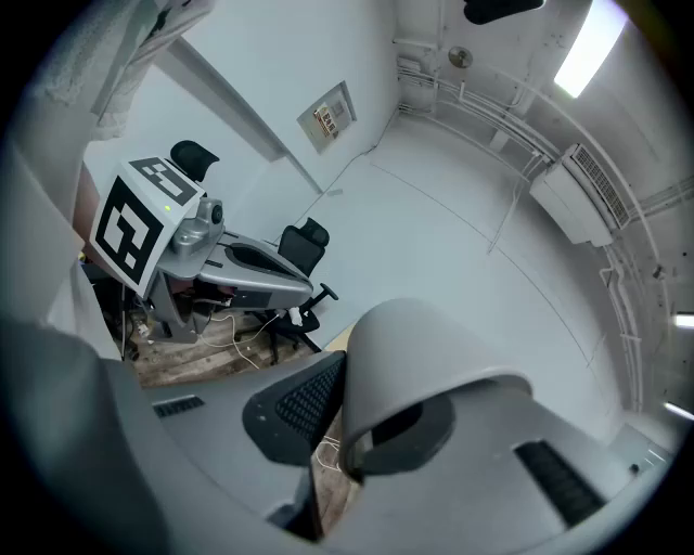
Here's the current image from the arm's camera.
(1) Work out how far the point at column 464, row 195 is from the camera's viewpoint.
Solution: 1.434 m
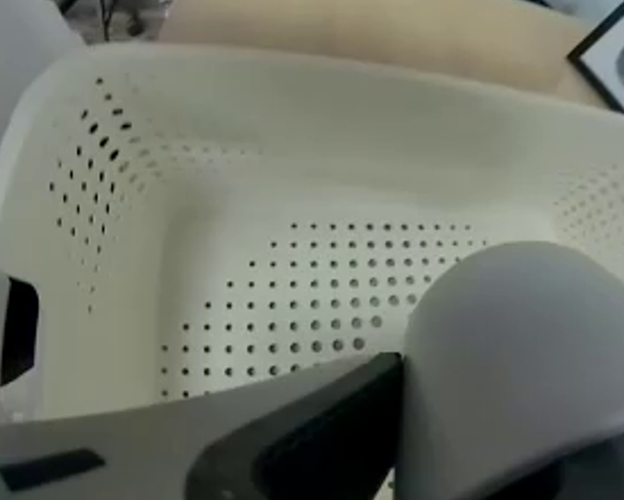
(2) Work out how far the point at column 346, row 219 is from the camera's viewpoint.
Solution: 0.270 m
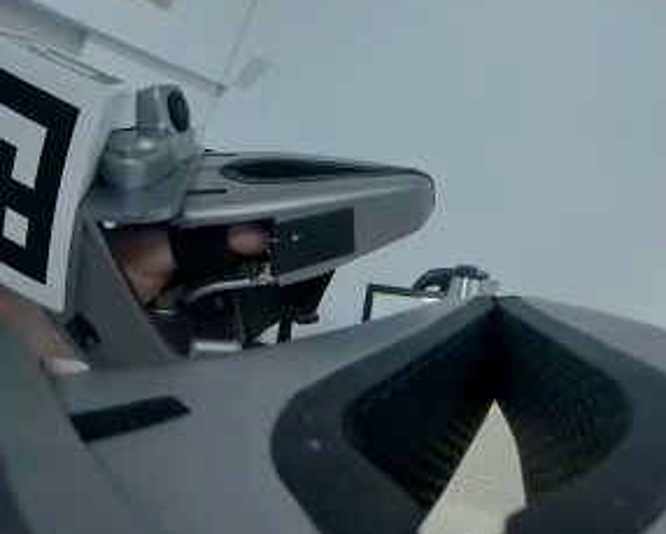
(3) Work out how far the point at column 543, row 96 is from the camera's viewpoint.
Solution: 0.761 m
